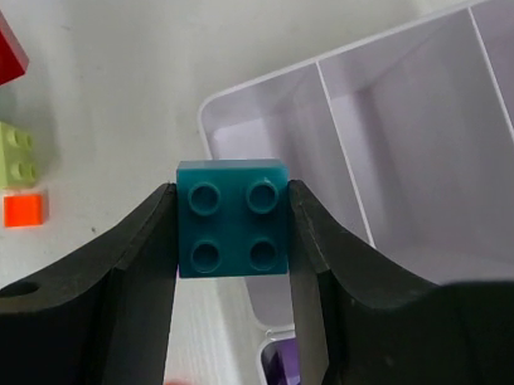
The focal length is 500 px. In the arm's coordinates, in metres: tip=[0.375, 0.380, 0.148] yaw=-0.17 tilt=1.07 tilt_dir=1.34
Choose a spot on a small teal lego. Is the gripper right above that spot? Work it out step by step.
Small teal lego: pixel (233, 200)
Going straight down, the gripper lands at: (234, 193)
Error right in the image ≈ -0.001 m
Error up in the image ≈ -0.003 m
Image right, in the arm's axes = (cos(yaw), sin(yaw)) = (cos(-0.17), sin(-0.17)) = (0.986, -0.169)
Image up, in the arm's axes = (-sin(yaw), cos(yaw)) = (0.169, 0.986)
Move = error right × image right + error up × image up = -0.001 × (0.986, -0.169) + (-0.003) × (0.169, 0.986) = (-0.001, -0.003) m
Goal = tip + move = (0.375, 0.380) + (-0.001, -0.003) = (0.374, 0.377) m
Distance to move = √((-0.001)² + (-0.003)²) = 0.003 m
Lined up (within 0.02 m)? 0.003 < 0.02, so yes
